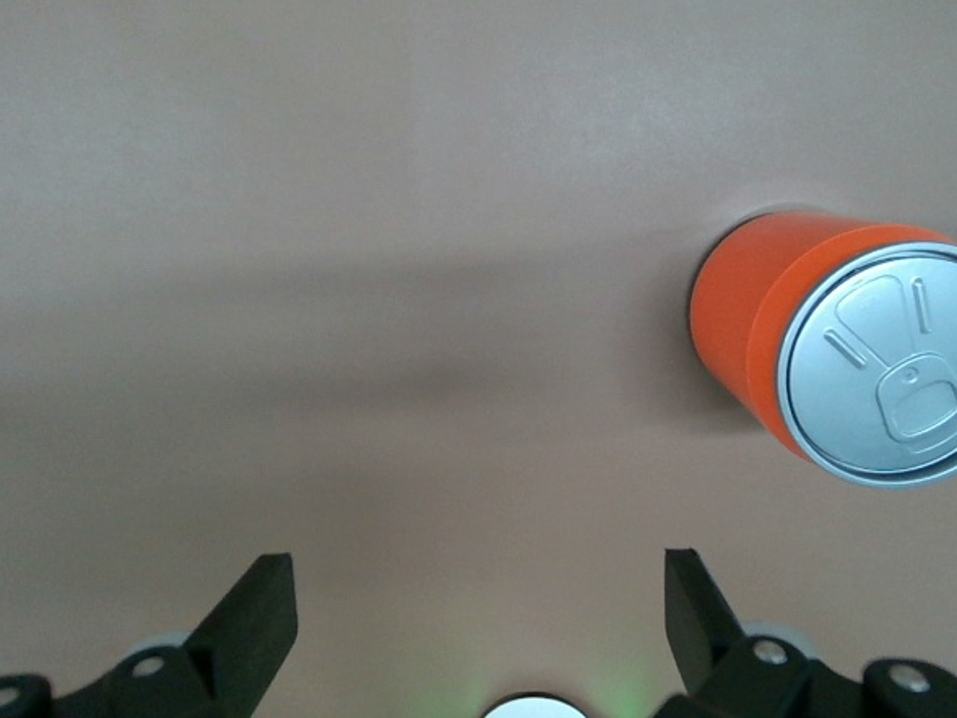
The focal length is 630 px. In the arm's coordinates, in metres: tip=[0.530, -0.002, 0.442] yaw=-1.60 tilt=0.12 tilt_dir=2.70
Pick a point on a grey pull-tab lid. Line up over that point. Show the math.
Grey pull-tab lid: at (905, 366)
Spot straight below the gripper: (528, 289)
Gap right in the picture ≈ 0.247 m
Gap up in the picture ≈ -0.021 m
Picture right, in the arm's axes = (cos(yaw), sin(yaw)) = (cos(-1.60), sin(-1.60)) = (-0.029, -1.000)
Picture up, in the arm's axes = (-sin(yaw), cos(yaw)) = (1.000, -0.029)
Move = gap right × picture right + gap up × picture up = 0.247 × (-0.029, -1.000) + (-0.021) × (1.000, -0.029) = (-0.028, -0.246) m
New position = tip + move = (0.530, -0.002) + (-0.028, -0.246) = (0.502, -0.248) m
Length of the move = √((-0.028)² + (-0.246)²) = 0.248 m
Lined up before moving (within 0.02 m)? 0.248 ≥ 0.02, so no
